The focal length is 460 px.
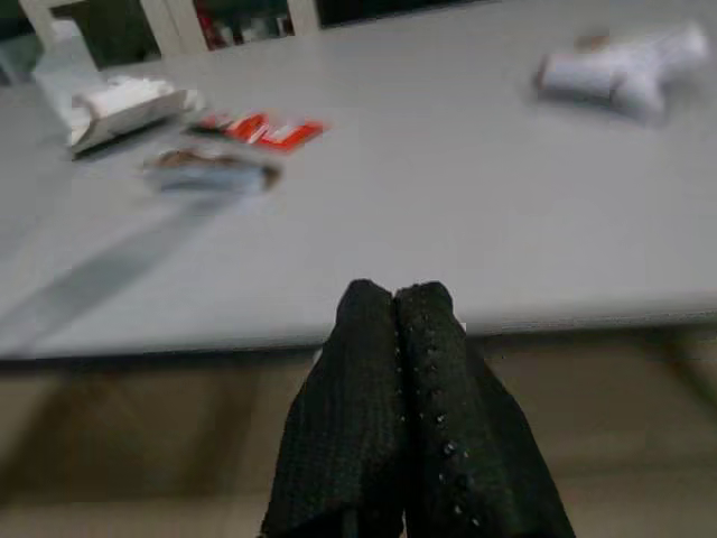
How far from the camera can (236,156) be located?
330 millimetres

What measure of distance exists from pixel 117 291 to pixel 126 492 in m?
0.858

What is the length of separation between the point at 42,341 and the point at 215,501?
763 millimetres

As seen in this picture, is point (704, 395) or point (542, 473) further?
point (704, 395)

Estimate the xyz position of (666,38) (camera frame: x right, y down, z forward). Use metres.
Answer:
(0.189, -0.137, 0.276)

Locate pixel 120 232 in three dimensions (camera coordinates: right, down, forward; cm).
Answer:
(-13.9, -1.8, 26.7)

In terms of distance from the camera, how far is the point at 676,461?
0.778m

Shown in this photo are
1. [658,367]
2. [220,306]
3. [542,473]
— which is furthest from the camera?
[658,367]

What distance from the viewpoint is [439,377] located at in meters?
0.065

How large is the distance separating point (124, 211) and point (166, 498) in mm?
774

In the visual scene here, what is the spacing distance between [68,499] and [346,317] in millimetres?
1088

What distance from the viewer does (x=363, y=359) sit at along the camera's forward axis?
0.221 ft

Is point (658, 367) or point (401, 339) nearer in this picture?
point (401, 339)

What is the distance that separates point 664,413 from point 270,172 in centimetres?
88.1

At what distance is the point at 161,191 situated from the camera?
0.300 m

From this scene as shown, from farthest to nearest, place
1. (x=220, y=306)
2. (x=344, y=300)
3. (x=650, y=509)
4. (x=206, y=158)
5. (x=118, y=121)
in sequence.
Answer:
(x=650, y=509) → (x=118, y=121) → (x=206, y=158) → (x=220, y=306) → (x=344, y=300)

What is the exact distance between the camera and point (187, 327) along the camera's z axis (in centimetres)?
19.2

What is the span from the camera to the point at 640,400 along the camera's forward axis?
0.848 m

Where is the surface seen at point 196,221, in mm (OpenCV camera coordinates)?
(-92, -24, 261)

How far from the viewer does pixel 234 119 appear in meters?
0.402

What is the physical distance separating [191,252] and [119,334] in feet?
0.189

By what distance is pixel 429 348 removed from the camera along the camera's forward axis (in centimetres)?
7.1

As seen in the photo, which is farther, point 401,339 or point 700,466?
point 700,466
